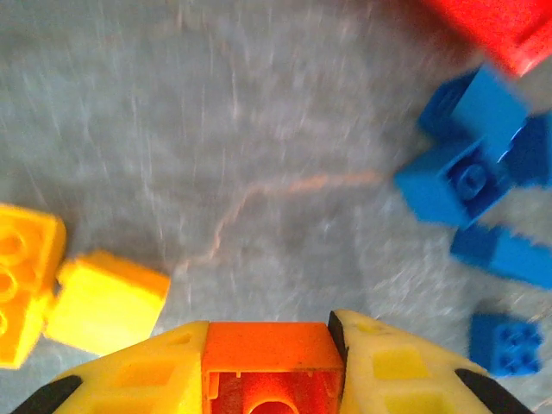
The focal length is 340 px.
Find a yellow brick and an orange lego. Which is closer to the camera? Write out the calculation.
Yellow brick: at (109, 302), depth ≈ 13.8 cm
Orange lego: at (263, 366), depth ≈ 7.1 cm
Depths: 7.1 < 13.8
Closer to the camera: orange lego
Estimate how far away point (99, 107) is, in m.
0.164
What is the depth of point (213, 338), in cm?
7.8
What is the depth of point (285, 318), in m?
0.189
